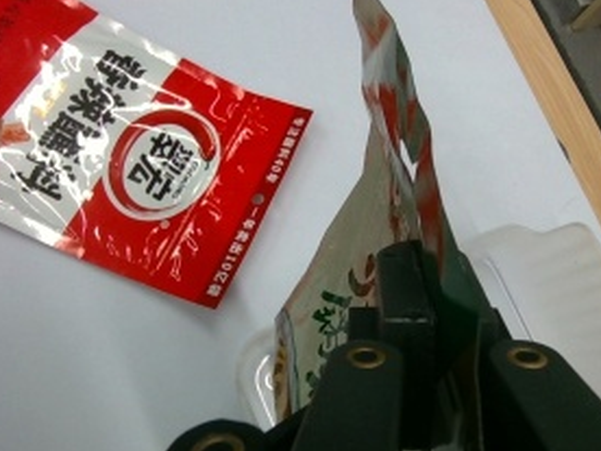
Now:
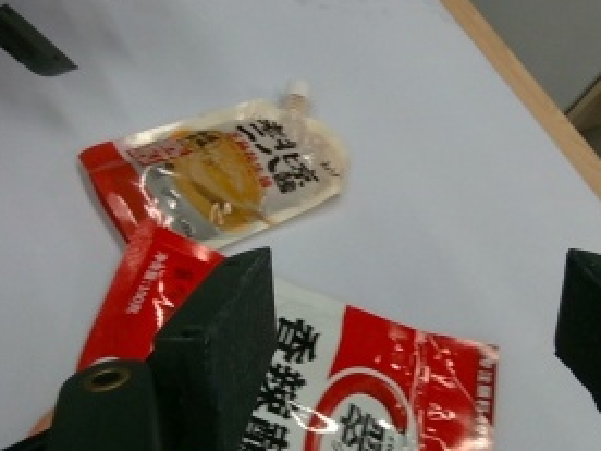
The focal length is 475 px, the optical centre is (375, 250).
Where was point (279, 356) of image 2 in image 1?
[102, 78]
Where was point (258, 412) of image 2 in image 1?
[72, 114]
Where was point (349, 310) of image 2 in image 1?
[183, 61]
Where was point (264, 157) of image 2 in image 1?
out of view
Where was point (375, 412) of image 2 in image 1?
[185, 141]
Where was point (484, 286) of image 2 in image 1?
[333, 73]
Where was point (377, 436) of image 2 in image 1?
[183, 158]
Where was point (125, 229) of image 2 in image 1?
out of view
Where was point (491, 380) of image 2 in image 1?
[298, 135]
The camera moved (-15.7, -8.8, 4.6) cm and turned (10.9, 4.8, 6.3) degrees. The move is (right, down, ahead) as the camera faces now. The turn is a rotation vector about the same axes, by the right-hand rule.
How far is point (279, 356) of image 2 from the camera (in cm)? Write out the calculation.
Same point in image 1: (102, 78)
Lens distortion: small
Without the rotation = (102, 78) rotated by (-10.9, -4.8, -6.3) degrees = (47, 201)
Shift in x = 47 - 279 = -232 px
Pixels from centre = 47 - 375 = -328 px
Depth = (focal length * move right - pixels from centre * move ahead) / shift = (475 * (-15.7) - (-328) * 4.6) / (-232) = (-7457.5 - (-1508.8)) / (-232) = -5948.7 / (-232) = 25.6 cm
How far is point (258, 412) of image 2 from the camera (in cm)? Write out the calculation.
Same point in image 1: (72, 114)
Lens distortion: small
Without the rotation = (72, 114) rotated by (-10.9, -4.8, -6.3) degrees = (14, 239)
Shift in x = 14 - 258 = -244 px
Pixels from centre = 14 - 375 = -361 px
Depth = (focal length * move right - pixels from centre * move ahead) / shift = (475 * (-15.7) - (-361) * 4.6) / (-244) = (-7457.5 - (-1660.6)) / (-244) = -5796.9 / (-244) = 23.8 cm
